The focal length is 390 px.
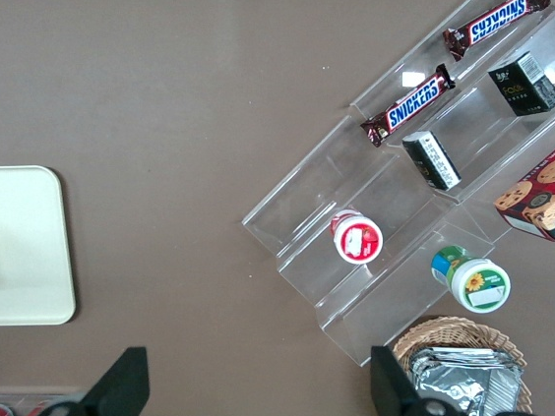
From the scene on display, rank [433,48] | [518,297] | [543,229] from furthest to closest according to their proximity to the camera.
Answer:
[518,297] → [433,48] → [543,229]

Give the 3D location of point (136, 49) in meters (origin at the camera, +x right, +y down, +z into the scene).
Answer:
(-0.205, -0.231, 0.582)

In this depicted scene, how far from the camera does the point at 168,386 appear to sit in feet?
2.151

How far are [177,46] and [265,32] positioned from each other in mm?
129

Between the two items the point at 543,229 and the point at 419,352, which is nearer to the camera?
the point at 543,229

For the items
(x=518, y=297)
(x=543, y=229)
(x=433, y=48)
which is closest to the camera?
(x=543, y=229)

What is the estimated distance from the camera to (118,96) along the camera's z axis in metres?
0.593

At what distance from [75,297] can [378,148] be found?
1.758ft

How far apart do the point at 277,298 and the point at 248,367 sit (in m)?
0.131

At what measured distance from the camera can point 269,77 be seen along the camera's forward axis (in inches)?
22.84

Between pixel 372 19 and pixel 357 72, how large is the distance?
0.245 feet

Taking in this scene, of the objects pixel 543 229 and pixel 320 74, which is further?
pixel 320 74

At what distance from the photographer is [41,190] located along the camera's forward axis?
0.615 m

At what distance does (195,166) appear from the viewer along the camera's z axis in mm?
604

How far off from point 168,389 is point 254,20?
60.1 cm

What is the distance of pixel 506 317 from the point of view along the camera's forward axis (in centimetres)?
62.9

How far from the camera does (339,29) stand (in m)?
0.569

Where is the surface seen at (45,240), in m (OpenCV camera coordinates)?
(-0.365, 0.052, 0.628)

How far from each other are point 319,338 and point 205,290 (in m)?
0.204

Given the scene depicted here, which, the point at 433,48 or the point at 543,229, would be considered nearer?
the point at 543,229

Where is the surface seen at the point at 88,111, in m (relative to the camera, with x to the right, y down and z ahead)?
(-0.283, -0.144, 0.598)

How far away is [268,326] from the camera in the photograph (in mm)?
638

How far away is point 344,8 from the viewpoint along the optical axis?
565 mm
